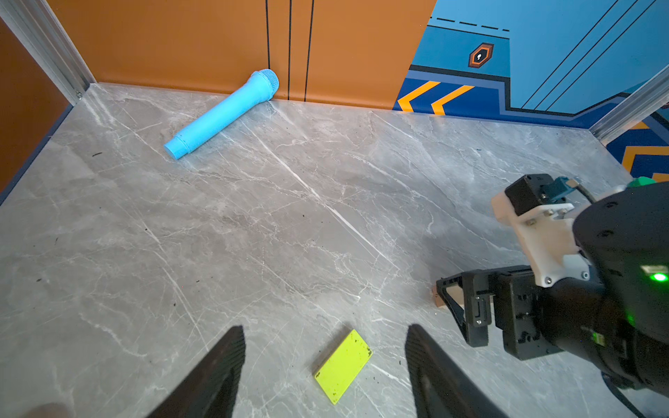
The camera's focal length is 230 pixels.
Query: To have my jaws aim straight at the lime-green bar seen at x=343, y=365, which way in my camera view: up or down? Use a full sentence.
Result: To point right at the lime-green bar seen at x=343, y=365, the image-frame shift for the gripper is down.
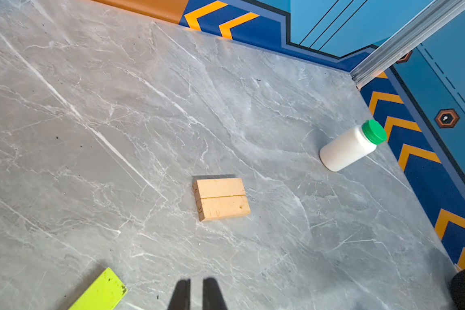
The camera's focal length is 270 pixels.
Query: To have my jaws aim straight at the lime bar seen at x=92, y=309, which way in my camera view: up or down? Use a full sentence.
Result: To point right at the lime bar seen at x=92, y=309, the image-frame shift for the gripper is down.
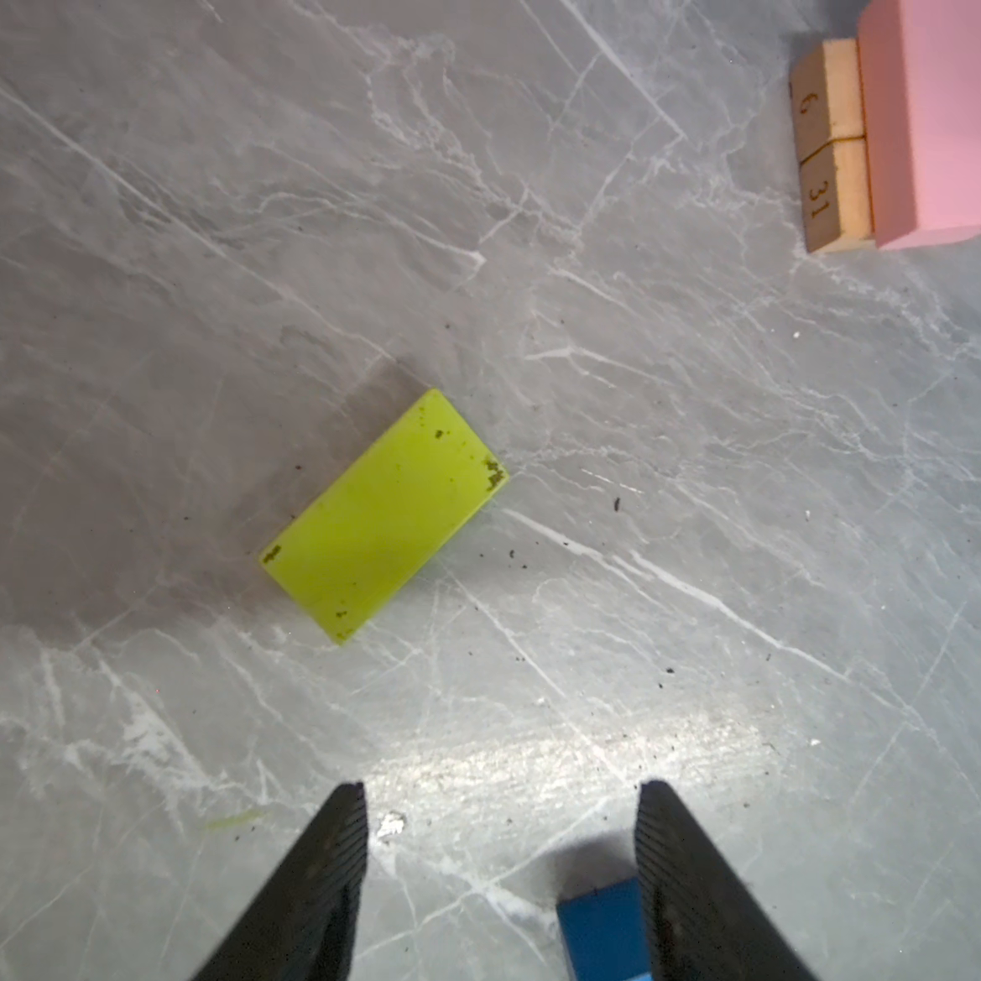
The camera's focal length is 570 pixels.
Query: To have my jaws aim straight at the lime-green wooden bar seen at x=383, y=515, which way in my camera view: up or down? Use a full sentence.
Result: To point right at the lime-green wooden bar seen at x=383, y=515, the image-frame shift for the gripper is up.
